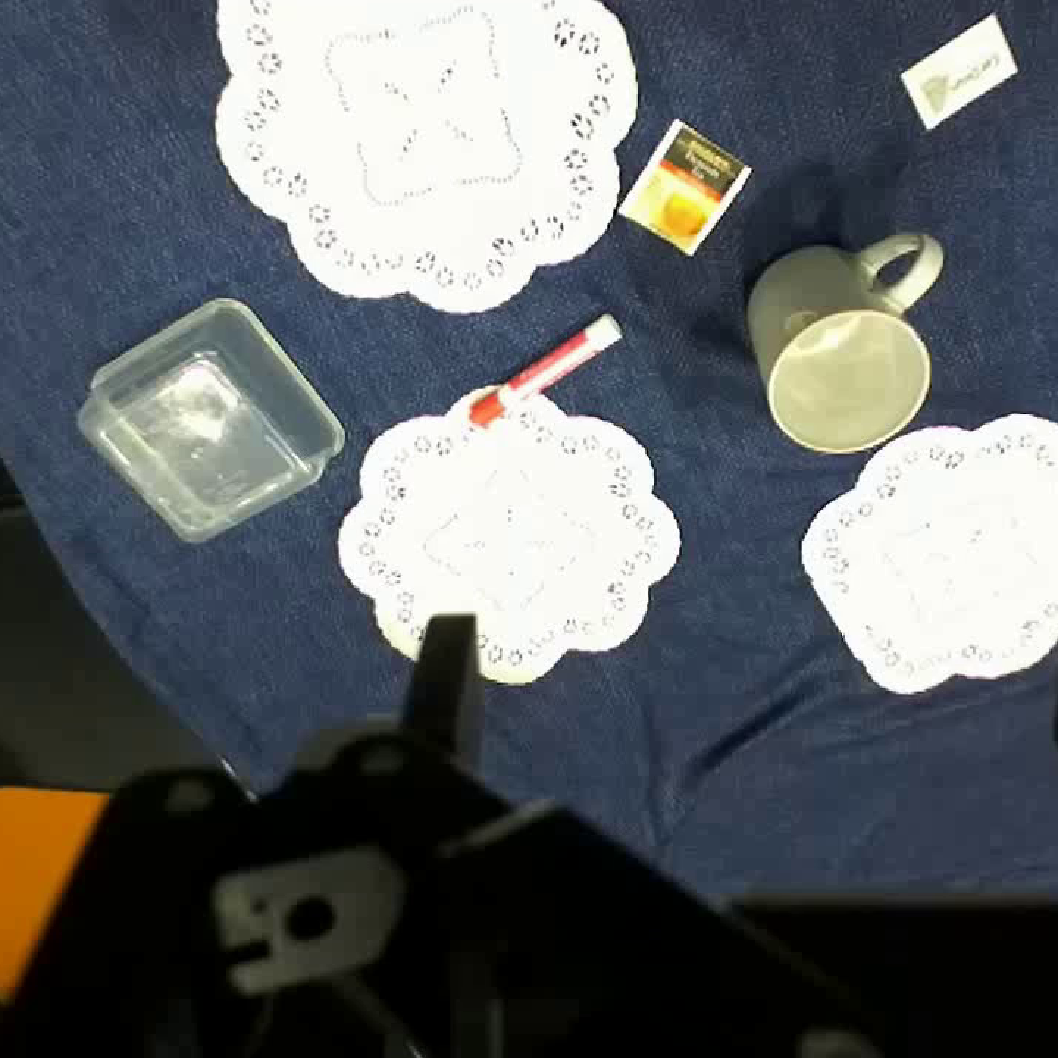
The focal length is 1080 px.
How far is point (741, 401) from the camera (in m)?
0.751
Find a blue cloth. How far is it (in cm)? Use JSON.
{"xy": [3, 115], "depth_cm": 63.2}
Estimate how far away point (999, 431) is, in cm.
78.1
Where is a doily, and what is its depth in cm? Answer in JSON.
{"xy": [420, 115], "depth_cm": 63.3}
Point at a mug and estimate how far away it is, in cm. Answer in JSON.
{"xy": [845, 369], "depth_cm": 61.9}
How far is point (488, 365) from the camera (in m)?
0.723
